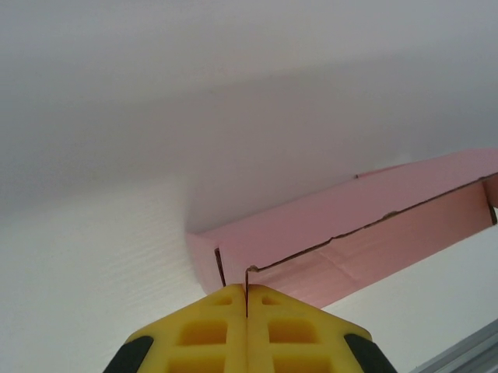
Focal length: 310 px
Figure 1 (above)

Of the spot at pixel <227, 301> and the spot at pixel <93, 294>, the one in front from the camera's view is the spot at pixel <227, 301>.
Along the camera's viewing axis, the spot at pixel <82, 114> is 8.0 inches out.
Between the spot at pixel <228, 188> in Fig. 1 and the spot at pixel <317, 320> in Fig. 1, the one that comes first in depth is the spot at pixel <317, 320> in Fig. 1.
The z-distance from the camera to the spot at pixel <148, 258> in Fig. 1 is 8.3 inches.
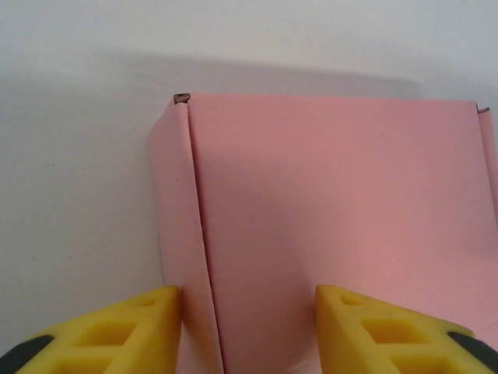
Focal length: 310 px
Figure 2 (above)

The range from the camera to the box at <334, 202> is 3.8 inches.
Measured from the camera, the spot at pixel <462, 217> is 5.0 inches away.
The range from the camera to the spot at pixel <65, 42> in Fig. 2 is 4.1 inches.
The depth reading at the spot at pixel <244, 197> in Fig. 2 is 3.3 inches.
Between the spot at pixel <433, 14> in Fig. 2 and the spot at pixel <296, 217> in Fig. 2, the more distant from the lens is the spot at pixel <433, 14> in Fig. 2.
